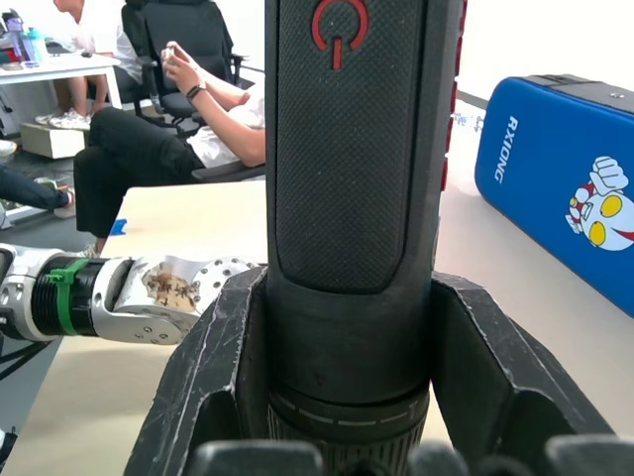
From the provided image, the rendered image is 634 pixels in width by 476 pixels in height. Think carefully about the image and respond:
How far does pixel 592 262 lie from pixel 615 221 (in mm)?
56

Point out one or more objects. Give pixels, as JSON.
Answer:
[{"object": "seated person", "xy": [149, 151]}]

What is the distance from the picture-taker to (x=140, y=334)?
0.918ft

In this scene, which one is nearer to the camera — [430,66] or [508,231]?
[430,66]

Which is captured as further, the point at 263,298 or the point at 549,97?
the point at 549,97

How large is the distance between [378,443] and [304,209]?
51 mm

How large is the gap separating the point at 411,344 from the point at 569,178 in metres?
0.503

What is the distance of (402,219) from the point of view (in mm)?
67

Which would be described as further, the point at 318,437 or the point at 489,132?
the point at 489,132

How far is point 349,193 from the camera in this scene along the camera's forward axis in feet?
0.215

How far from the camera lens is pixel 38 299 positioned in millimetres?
278

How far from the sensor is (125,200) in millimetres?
615

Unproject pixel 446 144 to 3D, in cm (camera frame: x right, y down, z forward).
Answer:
(2.3, -1.6, 7.0)

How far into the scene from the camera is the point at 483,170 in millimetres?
634

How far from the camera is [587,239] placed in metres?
0.461

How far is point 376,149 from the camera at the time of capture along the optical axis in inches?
2.50

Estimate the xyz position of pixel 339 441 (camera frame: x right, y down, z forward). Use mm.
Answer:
(4, 42, 79)

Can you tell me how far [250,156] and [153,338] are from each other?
917mm
